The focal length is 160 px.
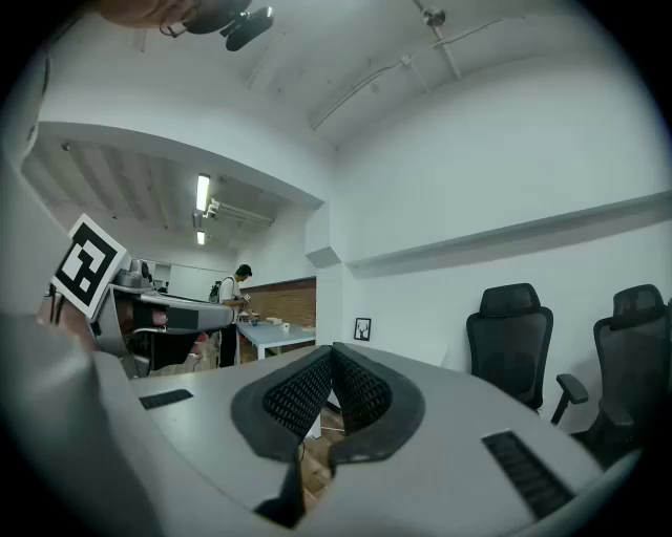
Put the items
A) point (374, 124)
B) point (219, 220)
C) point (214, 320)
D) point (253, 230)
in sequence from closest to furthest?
point (214, 320)
point (374, 124)
point (219, 220)
point (253, 230)

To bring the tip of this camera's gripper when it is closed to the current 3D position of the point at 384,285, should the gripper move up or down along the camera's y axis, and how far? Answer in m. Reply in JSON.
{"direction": "down", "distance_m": 0.127}

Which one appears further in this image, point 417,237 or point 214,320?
point 417,237

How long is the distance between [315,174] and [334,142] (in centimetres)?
77.4

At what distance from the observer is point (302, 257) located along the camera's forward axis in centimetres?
215.5

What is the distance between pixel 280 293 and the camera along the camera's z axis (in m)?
2.729

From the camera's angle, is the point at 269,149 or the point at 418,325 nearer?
the point at 418,325

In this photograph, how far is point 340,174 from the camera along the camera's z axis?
1.781m

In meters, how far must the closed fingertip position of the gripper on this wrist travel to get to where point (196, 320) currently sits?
0.125

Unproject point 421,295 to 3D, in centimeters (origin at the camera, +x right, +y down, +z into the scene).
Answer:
(65.4, 22.7, 109.9)

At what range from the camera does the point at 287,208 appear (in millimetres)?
2889

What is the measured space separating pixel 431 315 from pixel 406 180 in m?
1.067

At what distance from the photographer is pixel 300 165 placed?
57.42 inches

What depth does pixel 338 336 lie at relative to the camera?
4.497ft

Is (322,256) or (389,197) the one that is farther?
(322,256)

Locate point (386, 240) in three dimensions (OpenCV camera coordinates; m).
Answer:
(0.413, -0.194, 1.215)

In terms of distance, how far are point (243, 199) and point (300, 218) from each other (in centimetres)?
155.7

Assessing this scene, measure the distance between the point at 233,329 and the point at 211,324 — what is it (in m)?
2.289

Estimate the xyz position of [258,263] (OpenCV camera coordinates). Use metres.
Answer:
(-1.764, -0.032, 3.483)

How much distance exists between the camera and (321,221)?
1586 millimetres

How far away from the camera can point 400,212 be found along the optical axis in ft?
3.799

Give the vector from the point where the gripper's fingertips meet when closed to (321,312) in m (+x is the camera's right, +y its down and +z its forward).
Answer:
(-0.126, 0.429, 1.481)

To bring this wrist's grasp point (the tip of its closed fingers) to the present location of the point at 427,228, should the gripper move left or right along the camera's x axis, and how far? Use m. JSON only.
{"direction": "right", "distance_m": 0.647}

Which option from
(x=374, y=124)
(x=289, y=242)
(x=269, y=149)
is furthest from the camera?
(x=289, y=242)

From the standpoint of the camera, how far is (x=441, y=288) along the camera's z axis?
1000mm

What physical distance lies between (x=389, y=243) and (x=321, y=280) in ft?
2.655

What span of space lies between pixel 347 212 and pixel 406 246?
0.767 m
